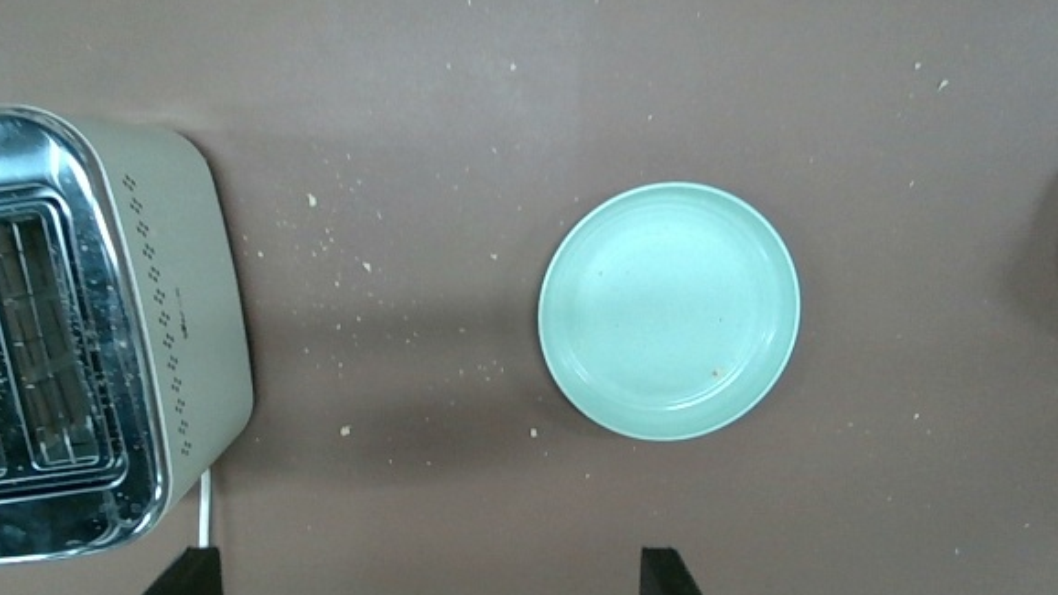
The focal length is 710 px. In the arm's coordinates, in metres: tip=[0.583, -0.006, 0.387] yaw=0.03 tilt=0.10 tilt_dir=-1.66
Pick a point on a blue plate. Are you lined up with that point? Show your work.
Blue plate: pixel (669, 308)
Spot straight below the gripper: (471, 276)
Gap right in the picture: about 0.153 m
Gap up in the picture: about -0.028 m
Picture right, in the arm's axes = (cos(yaw), sin(yaw)) = (cos(0.03), sin(0.03)) = (1.000, 0.030)
Picture up, in the arm's axes = (-sin(yaw), cos(yaw)) = (-0.030, 1.000)
Move = gap right * picture right + gap up * picture up = 0.153 * (1.000, 0.030) + (-0.028) * (-0.030, 1.000) = (0.154, -0.023) m
Target = tip + move = (0.583, -0.006) + (0.154, -0.023) = (0.737, -0.029) m
Distance to move = sqrt(0.154^2 + (-0.023)^2) = 0.156 m
Lined up (within 0.02 m)? 0.156 >= 0.02, so no
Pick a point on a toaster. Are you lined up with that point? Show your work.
Toaster: pixel (72, 381)
Spot straight below the gripper: (471, 276)
Gap right in the picture: about -0.227 m
Gap up in the picture: about -0.029 m
Picture right, in the arm's axes = (cos(yaw), sin(yaw)) = (cos(0.03), sin(0.03)) = (1.000, 0.030)
Picture up, in the arm's axes = (-sin(yaw), cos(yaw)) = (-0.030, 1.000)
Move = gap right * picture right + gap up * picture up = -0.227 * (1.000, 0.030) + (-0.029) * (-0.030, 1.000) = (-0.226, -0.036) m
Target = tip + move = (0.583, -0.006) + (-0.226, -0.036) = (0.357, -0.042) m
Distance to move = sqrt((-0.226)^2 + (-0.036)^2) = 0.229 m
Lined up (within 0.02 m)? 0.229 >= 0.02, so no
